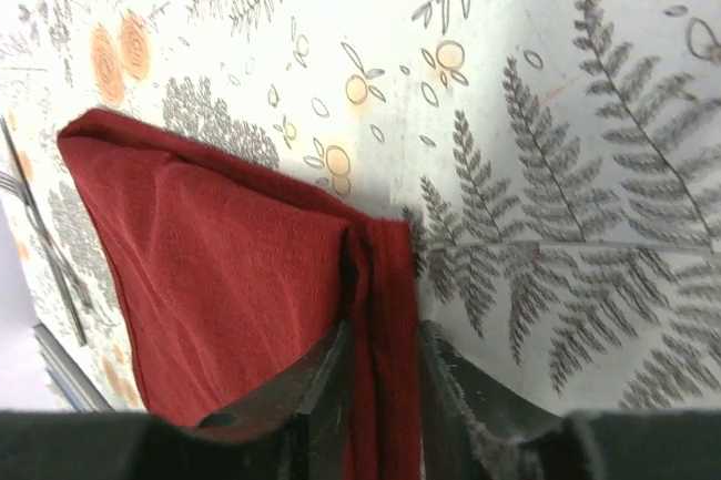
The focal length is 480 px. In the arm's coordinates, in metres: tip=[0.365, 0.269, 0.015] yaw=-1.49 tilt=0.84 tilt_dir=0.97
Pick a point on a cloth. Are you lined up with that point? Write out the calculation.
Cloth: at (249, 261)
Where the gripper would land if lowered vertically: (394, 324)
Error right in the image ≈ -0.058 m
Error up in the image ≈ 0.011 m
Image right, in the arm's axes = (cos(yaw), sin(yaw)) = (cos(-1.49), sin(-1.49)) = (0.081, -0.997)
Image up, in the arm's axes = (-sin(yaw), cos(yaw)) = (0.997, 0.081)
Move = error right * image right + error up * image up = -0.058 * (0.081, -0.997) + 0.011 * (0.997, 0.081) = (0.006, 0.059) m
Goal = tip + move = (0.365, 0.269) + (0.006, 0.059) = (0.371, 0.328) m
Length of the move = sqrt(0.006^2 + 0.059^2) = 0.059 m
Lined up (within 0.02 m)? 0.059 >= 0.02, so no
